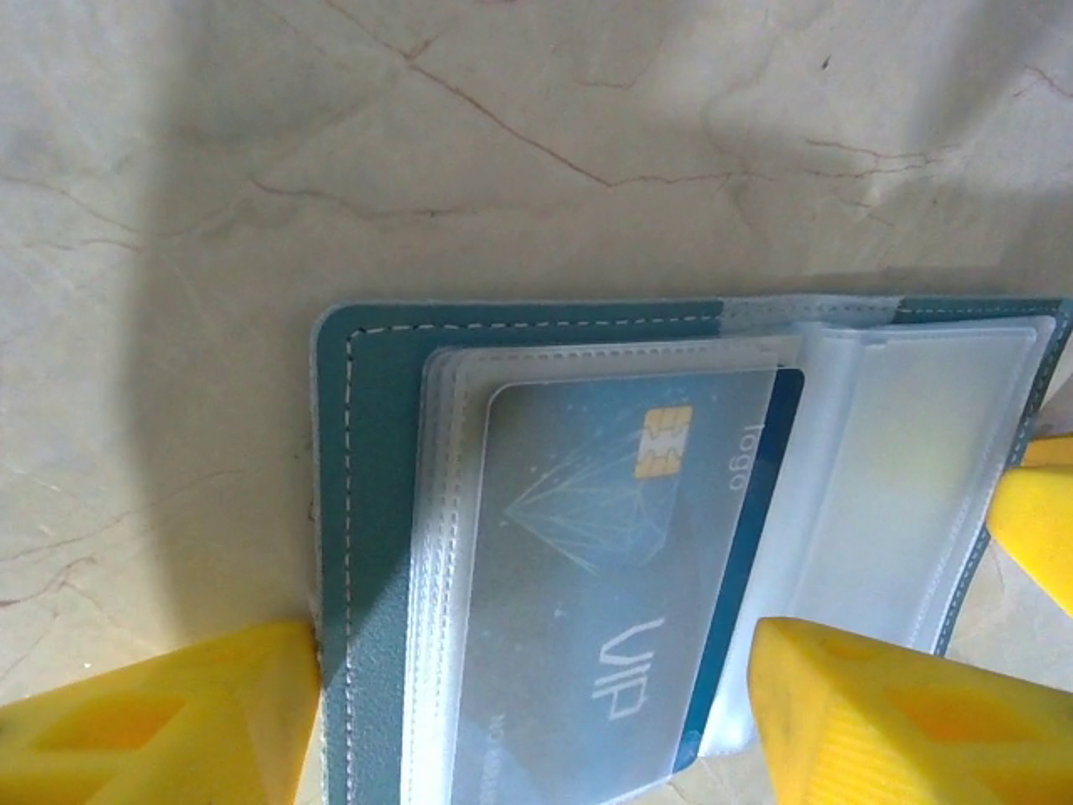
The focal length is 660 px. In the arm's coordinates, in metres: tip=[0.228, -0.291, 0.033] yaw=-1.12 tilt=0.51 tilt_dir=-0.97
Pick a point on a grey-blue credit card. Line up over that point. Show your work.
Grey-blue credit card: pixel (616, 478)
Where the gripper would land: (518, 635)
Gap right in the image ≈ 0.014 m
Gap up in the image ≈ 0.023 m
Image right, in the arm's axes = (cos(yaw), sin(yaw)) = (cos(-1.12), sin(-1.12)) = (0.436, -0.900)
Image up, in the arm's axes = (-sin(yaw), cos(yaw)) = (0.900, 0.436)
Move = gap right × image right + gap up × image up = 0.014 × (0.436, -0.900) + 0.023 × (0.900, 0.436) = (0.027, -0.003) m
Goal = tip + move = (0.228, -0.291) + (0.027, -0.003) = (0.255, -0.294) m
Distance to move = √(0.027² + (-0.003)²) = 0.027 m
Lined up already (within 0.02 m)? 0.027 ≥ 0.02, so no
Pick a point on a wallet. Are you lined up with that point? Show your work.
Wallet: pixel (572, 495)
Where the gripper would land: (518, 635)
Gap right in the image ≈ 0.007 m
Gap up in the image ≈ 0.022 m
Image right, in the arm's axes = (cos(yaw), sin(yaw)) = (cos(-1.12), sin(-1.12)) = (0.436, -0.900)
Image up, in the arm's axes = (-sin(yaw), cos(yaw)) = (0.900, 0.436)
Move = gap right × image right + gap up × image up = 0.007 × (0.436, -0.900) + 0.022 × (0.900, 0.436) = (0.023, 0.003) m
Goal = tip + move = (0.228, -0.291) + (0.023, 0.003) = (0.251, -0.288) m
Distance to move = √(0.023² + 0.003²) = 0.023 m
Lined up (within 0.02 m)? 0.023 ≥ 0.02, so no
